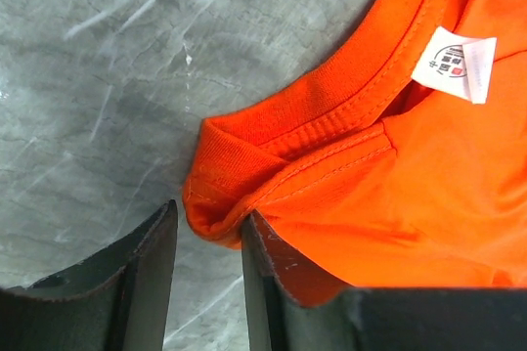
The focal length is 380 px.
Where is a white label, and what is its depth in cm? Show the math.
Location: (454, 66)
Edges: (448, 92), (459, 36)
Size in the image = √((459 − 448)² + (92 − 36)²) = 57 px
Physical size ≈ 2.4 cm
Distance = focal length × physical size ÷ size in the image = 380 × 2.4 ÷ 57 = 16.0 cm
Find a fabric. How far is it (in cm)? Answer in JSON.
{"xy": [397, 182], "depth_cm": 18.7}
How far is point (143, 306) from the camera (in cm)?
9.5
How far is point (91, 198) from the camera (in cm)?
13.9
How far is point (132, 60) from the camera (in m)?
0.123
